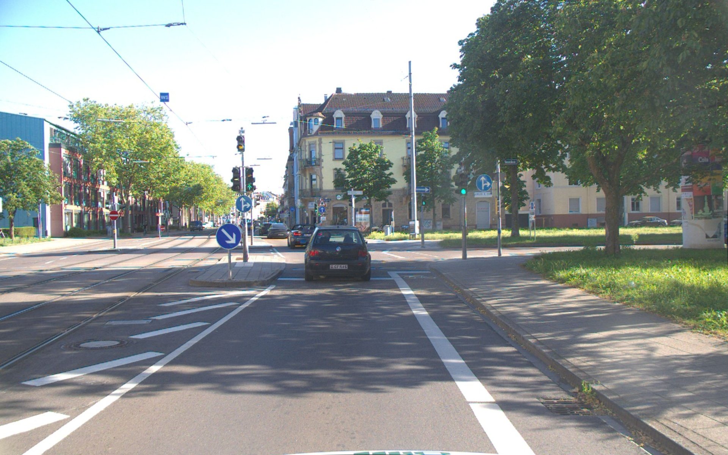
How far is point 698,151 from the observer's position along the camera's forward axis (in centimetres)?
2207

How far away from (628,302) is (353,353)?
208 inches

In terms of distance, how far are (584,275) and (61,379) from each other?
35.0 ft

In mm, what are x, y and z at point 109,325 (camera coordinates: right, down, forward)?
(-3889, 1446, 9145)

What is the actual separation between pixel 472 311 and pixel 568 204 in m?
70.8

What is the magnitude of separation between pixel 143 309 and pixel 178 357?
4.02 metres

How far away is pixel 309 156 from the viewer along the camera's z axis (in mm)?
74879

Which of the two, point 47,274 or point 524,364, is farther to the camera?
point 47,274

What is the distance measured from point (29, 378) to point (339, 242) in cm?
939

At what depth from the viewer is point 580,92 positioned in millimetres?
13113

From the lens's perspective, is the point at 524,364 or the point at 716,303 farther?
the point at 716,303

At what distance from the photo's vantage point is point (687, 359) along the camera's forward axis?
20.6 ft

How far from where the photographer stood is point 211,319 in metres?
9.43

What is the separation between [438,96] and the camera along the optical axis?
78910 millimetres

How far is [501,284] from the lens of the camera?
13529mm

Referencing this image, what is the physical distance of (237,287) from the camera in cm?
1410

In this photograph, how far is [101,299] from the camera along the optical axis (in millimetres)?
12087

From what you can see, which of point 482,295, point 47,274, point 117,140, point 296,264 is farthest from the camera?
point 117,140

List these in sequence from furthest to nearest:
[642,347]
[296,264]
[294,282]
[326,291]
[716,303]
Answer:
[296,264] → [294,282] → [326,291] → [716,303] → [642,347]

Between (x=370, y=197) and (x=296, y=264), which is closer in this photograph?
(x=296, y=264)

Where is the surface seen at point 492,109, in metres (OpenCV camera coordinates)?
(4.00, -3.57, 19.98)

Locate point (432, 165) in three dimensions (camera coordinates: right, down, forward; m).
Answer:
(6.26, -5.58, 61.73)

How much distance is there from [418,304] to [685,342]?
5.07 meters
